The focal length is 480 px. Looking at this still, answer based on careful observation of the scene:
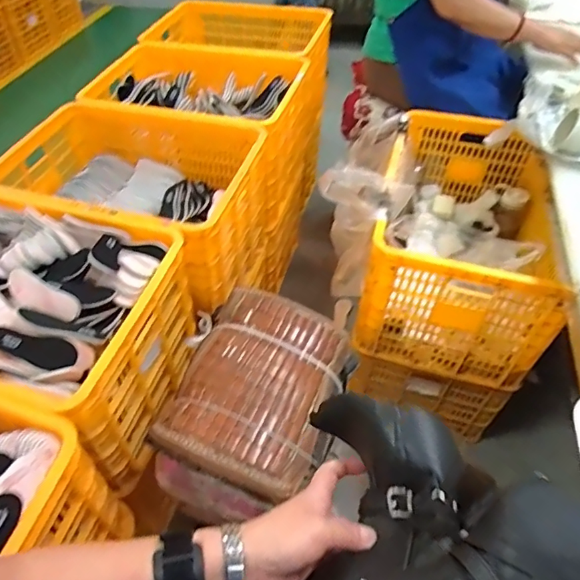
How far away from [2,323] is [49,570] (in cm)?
58.5

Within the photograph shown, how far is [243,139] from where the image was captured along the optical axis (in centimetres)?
126.4

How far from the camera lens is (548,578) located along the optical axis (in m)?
0.278

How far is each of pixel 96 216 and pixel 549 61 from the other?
1328 mm

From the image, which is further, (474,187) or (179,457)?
(474,187)

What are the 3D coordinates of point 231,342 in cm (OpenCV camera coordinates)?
(-11.3, 9.9, 90.9)

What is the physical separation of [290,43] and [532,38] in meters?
1.114

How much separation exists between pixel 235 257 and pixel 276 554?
91.8cm

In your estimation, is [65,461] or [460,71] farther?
[460,71]

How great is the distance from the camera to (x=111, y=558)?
35.1 centimetres

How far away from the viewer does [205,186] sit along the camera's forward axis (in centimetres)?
135.5

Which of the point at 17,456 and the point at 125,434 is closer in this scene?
the point at 17,456

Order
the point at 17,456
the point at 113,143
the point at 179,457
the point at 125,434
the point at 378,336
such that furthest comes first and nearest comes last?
the point at 113,143
the point at 378,336
the point at 125,434
the point at 179,457
the point at 17,456

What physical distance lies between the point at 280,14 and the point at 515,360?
66.96 inches

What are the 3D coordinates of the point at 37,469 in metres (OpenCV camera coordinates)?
(-0.333, 0.236, 0.611)

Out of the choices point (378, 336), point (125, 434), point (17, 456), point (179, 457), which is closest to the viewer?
point (17, 456)

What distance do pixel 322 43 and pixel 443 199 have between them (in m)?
0.745

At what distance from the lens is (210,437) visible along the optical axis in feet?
2.543

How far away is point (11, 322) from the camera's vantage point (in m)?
0.788

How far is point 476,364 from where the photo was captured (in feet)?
4.037

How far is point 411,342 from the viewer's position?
124.4 cm

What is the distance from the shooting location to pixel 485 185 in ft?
4.972

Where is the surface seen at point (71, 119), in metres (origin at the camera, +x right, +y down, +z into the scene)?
(-0.613, -0.480, 1.274)
